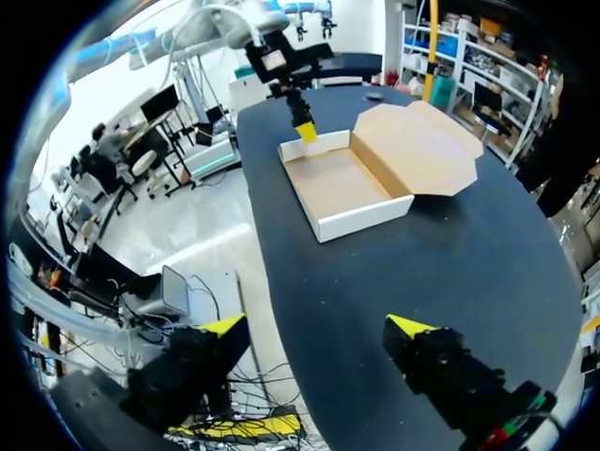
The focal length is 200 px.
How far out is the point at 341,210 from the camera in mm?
285

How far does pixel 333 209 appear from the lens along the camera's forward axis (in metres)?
0.287

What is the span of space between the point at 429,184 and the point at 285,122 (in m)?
0.414

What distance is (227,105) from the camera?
8.397 ft

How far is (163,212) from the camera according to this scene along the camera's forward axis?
1.578 meters

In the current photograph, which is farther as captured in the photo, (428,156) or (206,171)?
(206,171)

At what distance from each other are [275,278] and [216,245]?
3.680 ft

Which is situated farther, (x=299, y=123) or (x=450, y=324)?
(x=299, y=123)

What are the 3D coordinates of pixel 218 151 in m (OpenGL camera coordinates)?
(-0.687, 0.628, -1.480)

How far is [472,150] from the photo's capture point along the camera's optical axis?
21.3 cm

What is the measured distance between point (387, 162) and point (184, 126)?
91.94 inches

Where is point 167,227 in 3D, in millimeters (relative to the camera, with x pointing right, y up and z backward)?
(-1141, 5, -1439)

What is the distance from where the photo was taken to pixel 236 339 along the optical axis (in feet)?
0.270

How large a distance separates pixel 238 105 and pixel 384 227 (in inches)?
115.05

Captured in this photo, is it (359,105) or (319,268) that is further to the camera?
(359,105)

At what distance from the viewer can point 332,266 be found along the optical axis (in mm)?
239

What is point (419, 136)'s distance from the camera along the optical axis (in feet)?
0.884

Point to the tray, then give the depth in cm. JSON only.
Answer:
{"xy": [343, 184], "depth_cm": 31.7}
